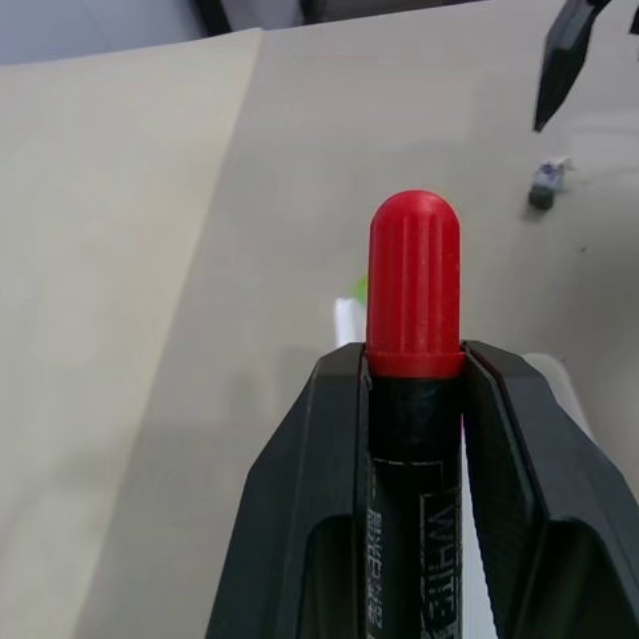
the bright red cap len (cm):
3.4
the bright red cap width (real) (cm):
1.7
the bright red cap camera range (cm):
9.2
